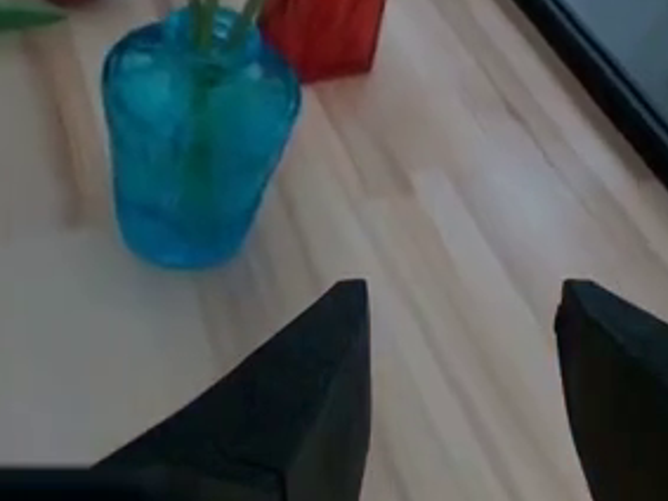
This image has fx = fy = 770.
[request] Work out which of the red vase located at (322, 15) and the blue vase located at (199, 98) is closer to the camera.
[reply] The blue vase
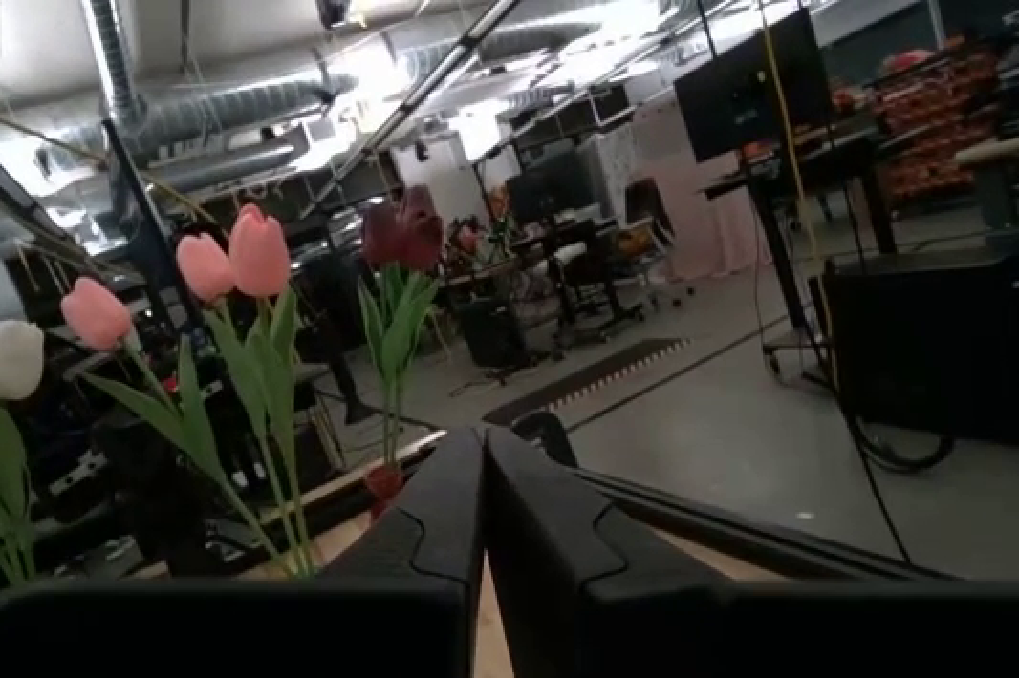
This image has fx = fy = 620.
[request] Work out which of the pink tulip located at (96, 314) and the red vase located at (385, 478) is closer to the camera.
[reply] The pink tulip
